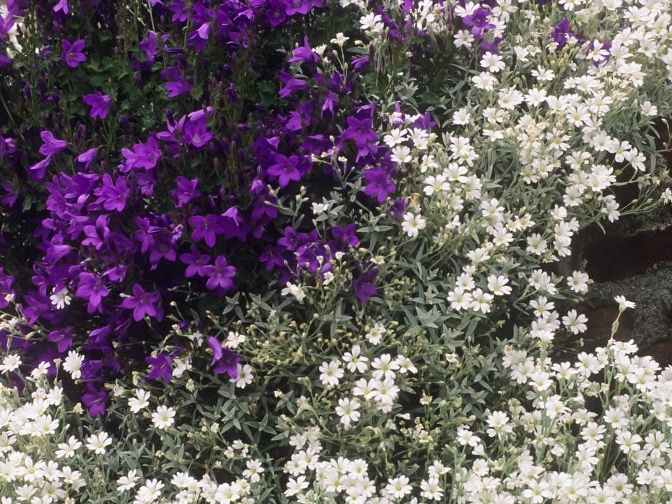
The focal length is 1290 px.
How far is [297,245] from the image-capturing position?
337 cm

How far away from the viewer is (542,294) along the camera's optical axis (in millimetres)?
3559

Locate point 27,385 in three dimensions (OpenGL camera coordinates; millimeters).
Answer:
(-844, -367, -3538)

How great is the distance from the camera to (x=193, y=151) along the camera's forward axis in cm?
345

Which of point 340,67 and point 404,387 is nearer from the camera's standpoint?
point 404,387

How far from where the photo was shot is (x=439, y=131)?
12.7 feet

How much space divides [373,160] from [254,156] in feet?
1.09

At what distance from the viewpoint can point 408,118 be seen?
3535 mm

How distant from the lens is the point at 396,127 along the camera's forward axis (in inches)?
140

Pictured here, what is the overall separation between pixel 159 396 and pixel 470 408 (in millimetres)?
820

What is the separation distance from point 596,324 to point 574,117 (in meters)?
0.61

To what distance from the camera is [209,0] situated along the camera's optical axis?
3694mm

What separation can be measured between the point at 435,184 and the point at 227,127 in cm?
57

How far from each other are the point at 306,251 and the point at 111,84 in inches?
31.8

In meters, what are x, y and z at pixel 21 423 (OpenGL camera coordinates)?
(-0.80, -0.44, -3.30)

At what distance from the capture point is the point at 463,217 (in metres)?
3.63

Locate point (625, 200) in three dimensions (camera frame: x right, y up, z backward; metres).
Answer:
(0.85, 0.15, -3.79)

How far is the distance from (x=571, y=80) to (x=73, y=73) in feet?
4.67

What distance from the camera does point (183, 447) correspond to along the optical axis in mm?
3329
